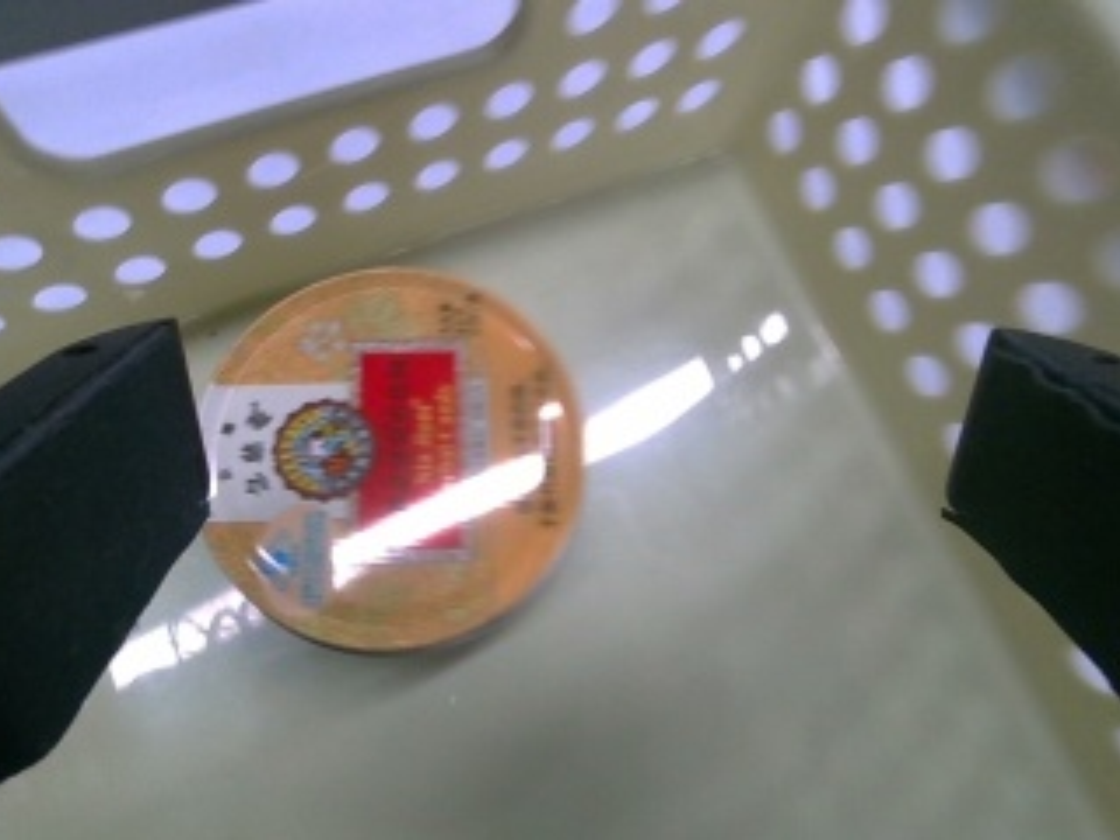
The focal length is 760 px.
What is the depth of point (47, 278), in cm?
13.4
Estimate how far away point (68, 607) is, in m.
0.064
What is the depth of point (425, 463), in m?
0.134
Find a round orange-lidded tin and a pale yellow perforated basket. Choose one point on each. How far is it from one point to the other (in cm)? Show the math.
Round orange-lidded tin: pixel (393, 414), depth ≈ 13.6 cm
Pale yellow perforated basket: pixel (768, 190), depth ≈ 17.4 cm
Difference in the image plane ≈ 9.5 cm
Depth difference = 17.4 − 13.6 = 3.8 cm
Straight-line distance = √(difference in the image plane² + depth difference²) = √(9.5² + 3.8²) = 10.2 cm
